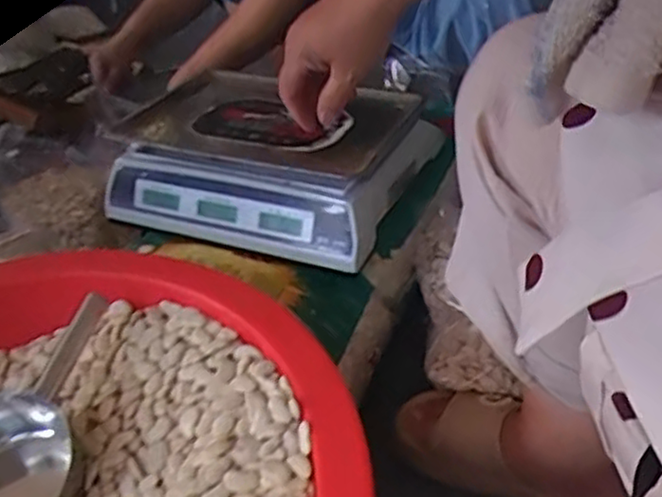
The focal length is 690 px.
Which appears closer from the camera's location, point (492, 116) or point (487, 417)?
point (492, 116)

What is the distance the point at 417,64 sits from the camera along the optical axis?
1199 millimetres

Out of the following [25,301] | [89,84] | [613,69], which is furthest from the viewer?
[89,84]

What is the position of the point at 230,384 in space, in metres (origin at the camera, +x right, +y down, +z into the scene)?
(-0.081, 0.110, 0.557)

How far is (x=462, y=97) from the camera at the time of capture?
53.6 cm

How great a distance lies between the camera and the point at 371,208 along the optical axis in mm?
754

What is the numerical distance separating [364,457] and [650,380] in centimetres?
29.7

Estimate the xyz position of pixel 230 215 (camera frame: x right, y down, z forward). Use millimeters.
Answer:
(-112, -37, 776)

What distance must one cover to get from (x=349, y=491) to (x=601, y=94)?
319 millimetres

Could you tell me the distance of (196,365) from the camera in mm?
591

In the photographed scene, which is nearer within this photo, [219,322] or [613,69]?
[613,69]

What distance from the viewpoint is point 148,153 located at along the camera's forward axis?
2.607 feet

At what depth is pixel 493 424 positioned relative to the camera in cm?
72.4

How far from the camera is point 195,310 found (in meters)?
0.635

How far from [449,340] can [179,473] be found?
0.353 m

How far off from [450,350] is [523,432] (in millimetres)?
130

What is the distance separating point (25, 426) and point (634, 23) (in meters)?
0.556

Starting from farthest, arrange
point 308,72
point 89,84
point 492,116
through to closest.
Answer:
point 89,84 → point 308,72 → point 492,116

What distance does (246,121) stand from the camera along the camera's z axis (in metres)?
0.833

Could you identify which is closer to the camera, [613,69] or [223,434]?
[613,69]

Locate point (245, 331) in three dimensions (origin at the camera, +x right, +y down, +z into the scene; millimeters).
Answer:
(-74, 72, 596)

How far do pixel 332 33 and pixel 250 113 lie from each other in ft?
1.113

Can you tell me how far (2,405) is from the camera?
56.3cm
